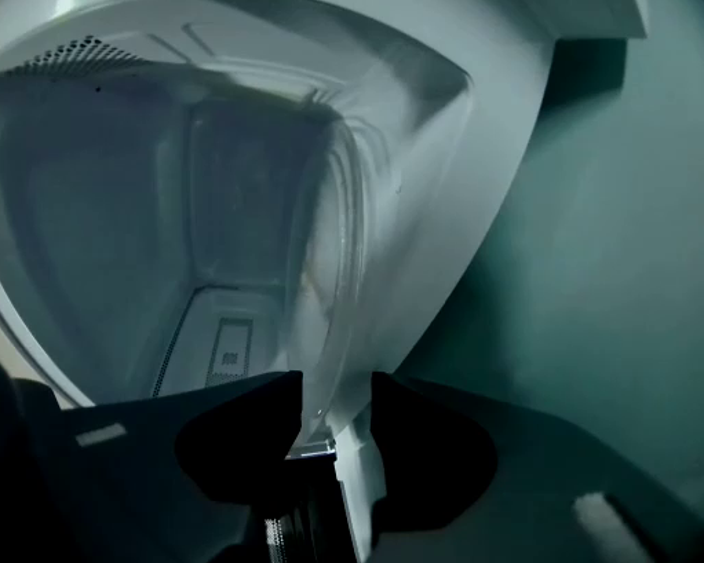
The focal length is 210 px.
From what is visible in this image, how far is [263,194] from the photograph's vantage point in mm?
268

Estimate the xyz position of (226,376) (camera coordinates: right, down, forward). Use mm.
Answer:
(-162, 127, 233)

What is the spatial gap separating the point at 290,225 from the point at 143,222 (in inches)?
7.86

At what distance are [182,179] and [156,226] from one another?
7.6cm

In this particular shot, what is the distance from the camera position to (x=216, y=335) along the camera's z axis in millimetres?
272

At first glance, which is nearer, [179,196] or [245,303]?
[179,196]

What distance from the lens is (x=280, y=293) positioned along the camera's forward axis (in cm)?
35.4

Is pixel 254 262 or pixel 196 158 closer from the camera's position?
pixel 196 158

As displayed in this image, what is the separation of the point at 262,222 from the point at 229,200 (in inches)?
2.33

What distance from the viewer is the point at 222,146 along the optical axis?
0.210 metres

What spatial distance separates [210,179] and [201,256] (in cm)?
13.1

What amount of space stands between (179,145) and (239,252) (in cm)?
18.3

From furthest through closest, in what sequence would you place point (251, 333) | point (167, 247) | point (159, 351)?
point (251, 333)
point (167, 247)
point (159, 351)

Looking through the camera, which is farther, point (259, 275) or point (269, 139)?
point (259, 275)

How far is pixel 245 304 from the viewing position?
32.9 centimetres

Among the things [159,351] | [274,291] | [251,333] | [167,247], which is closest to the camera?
[159,351]

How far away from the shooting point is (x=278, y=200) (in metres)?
0.279

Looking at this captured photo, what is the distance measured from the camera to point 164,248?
219 millimetres

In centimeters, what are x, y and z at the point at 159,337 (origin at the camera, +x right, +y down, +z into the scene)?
(-24.2, 7.5, 19.8)

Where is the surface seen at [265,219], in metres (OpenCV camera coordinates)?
(-0.131, -0.094, 0.291)

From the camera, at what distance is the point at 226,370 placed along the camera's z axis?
0.788ft

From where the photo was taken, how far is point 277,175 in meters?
0.256

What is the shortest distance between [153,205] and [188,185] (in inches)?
2.47
